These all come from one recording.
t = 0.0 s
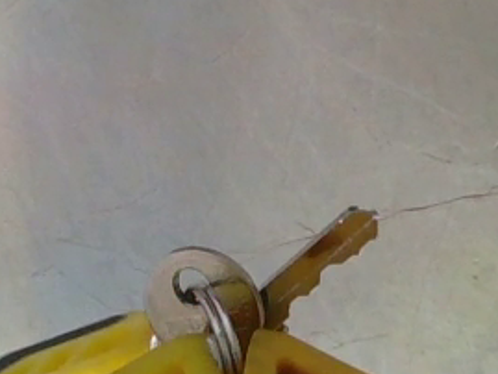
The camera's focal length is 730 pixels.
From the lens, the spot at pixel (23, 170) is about 31.6 cm away.
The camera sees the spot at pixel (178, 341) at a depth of 9.1 cm.
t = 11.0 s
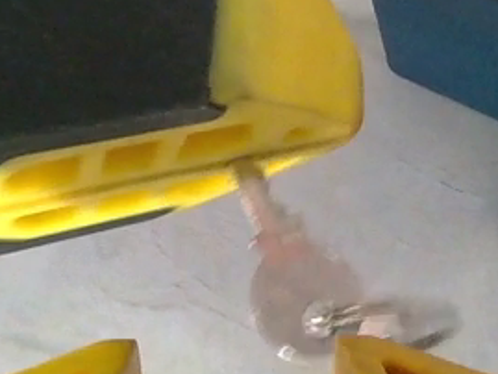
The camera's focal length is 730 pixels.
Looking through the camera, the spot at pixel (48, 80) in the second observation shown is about 8.0 cm away.
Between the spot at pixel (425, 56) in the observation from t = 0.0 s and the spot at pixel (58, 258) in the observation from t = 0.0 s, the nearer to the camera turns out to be the spot at pixel (425, 56) in the observation from t = 0.0 s.
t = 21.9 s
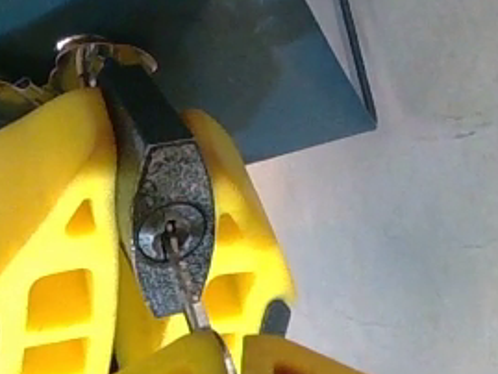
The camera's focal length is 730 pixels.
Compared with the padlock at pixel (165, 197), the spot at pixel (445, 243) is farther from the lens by 8.3 cm.
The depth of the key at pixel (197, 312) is 12.0 cm.
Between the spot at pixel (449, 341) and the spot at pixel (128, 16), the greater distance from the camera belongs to the spot at pixel (449, 341).
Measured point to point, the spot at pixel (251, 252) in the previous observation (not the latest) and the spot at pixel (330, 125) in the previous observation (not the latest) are 18.4 cm apart.
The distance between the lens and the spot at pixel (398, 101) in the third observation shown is 20.9 cm.
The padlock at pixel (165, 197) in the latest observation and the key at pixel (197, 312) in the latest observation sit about 2.0 cm from each other.
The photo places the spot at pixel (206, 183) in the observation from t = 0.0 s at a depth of 21.7 cm.
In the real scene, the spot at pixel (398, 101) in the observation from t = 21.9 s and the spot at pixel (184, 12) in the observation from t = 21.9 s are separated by 9.3 cm, point to point.
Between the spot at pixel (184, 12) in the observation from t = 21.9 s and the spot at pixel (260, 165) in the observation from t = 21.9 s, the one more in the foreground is the spot at pixel (184, 12) in the observation from t = 21.9 s.
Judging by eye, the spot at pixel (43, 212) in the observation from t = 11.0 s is 10.5 cm from the camera.
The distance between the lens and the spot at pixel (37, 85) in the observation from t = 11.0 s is 8.0 cm.
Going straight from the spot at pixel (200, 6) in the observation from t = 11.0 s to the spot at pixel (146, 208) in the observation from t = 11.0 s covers 4.1 cm.
